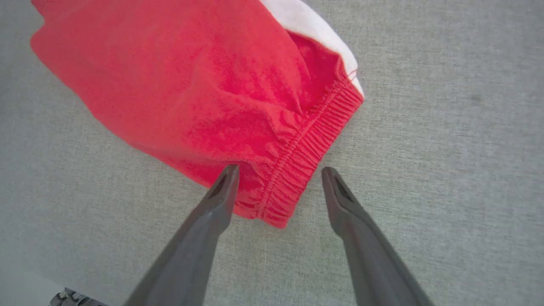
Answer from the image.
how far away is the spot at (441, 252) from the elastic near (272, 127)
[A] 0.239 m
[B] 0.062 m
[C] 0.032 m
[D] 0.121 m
D
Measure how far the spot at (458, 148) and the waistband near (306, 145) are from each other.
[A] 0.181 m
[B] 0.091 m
B
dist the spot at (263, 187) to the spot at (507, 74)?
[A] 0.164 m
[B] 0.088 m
A
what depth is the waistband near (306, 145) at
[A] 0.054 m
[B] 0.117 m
B
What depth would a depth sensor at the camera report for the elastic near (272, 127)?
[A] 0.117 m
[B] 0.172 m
A
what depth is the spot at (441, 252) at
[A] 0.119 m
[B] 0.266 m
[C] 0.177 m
A
